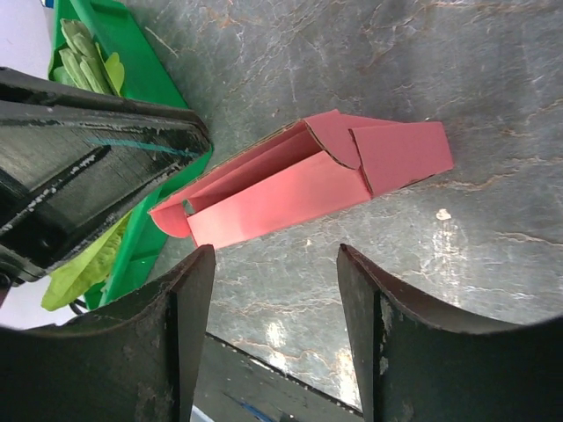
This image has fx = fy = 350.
(1) Estimate how far the paper box located at x=329, y=162 sits to the left or right of the gripper tips. No need to be exact.
Solution: 20mm to the right
(2) teleop check: sideways distance from claw to the green crate located at x=108, y=19? No need to be exact.
Solution: 161mm to the left
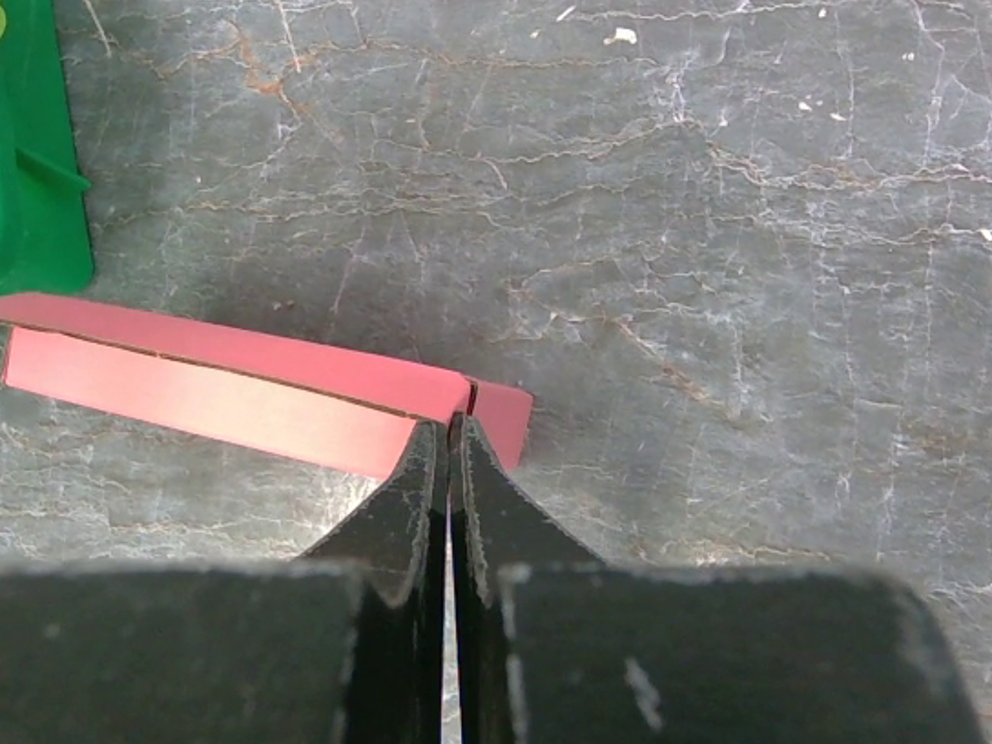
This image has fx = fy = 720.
(3) Estimate how far the green crate located at x=26, y=245 sits to the left or right of the gripper tips. No need to be exact.
Solution: 143mm to the left
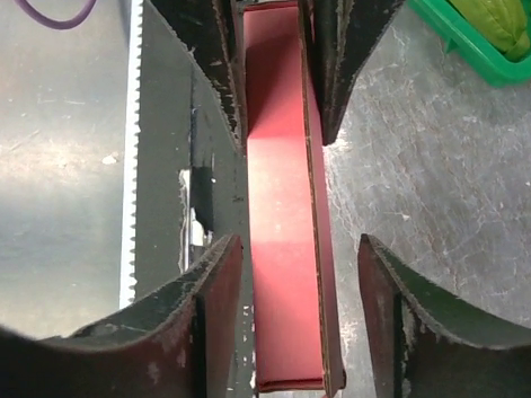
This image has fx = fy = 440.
(4) Estimate how far the green crate located at x=460, y=36 sits to the left or right of the gripper tips. No need to be exact.
Solution: 113mm to the right
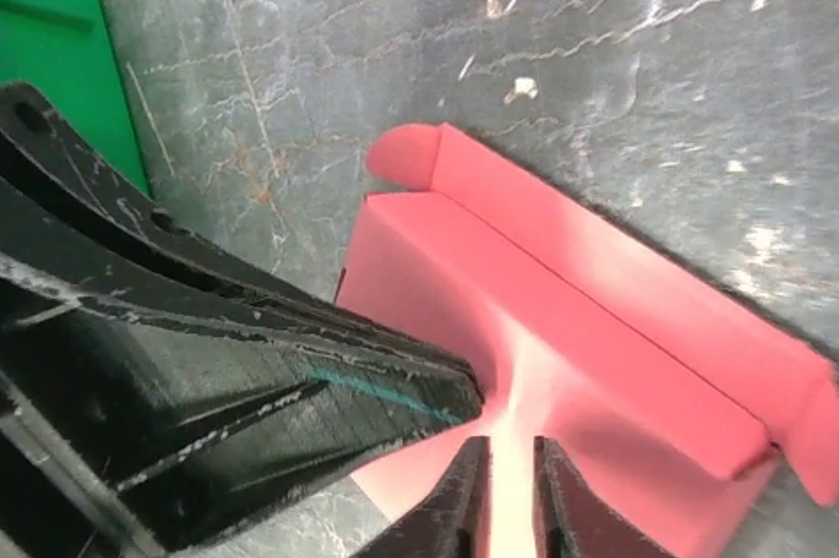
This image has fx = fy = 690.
(5) Estimate how far the green crate located at x=30, y=16 sits to the left or right of the gripper tips. No need to be exact.
Solution: 215mm to the left
